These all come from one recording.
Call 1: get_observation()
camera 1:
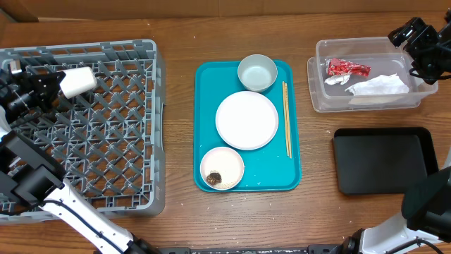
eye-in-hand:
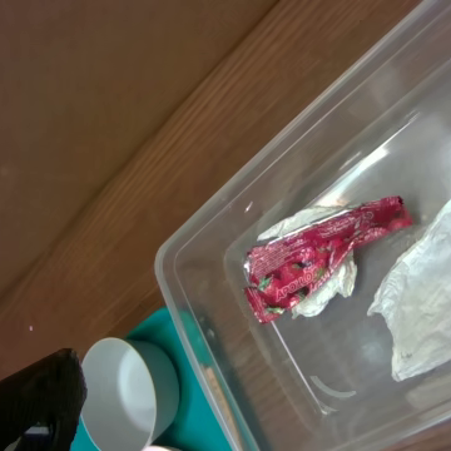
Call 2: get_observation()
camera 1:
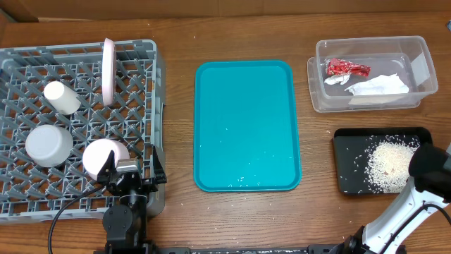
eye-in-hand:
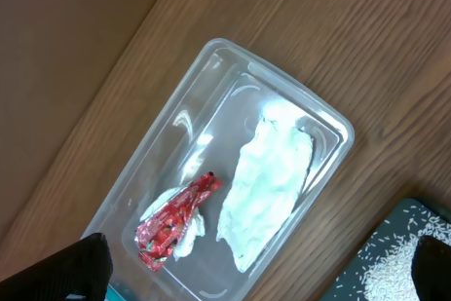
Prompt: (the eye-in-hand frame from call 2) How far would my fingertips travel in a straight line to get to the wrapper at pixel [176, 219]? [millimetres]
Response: roughly 333 mm

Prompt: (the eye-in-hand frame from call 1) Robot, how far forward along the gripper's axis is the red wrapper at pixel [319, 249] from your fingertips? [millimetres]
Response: 202 mm in the pointing direction.

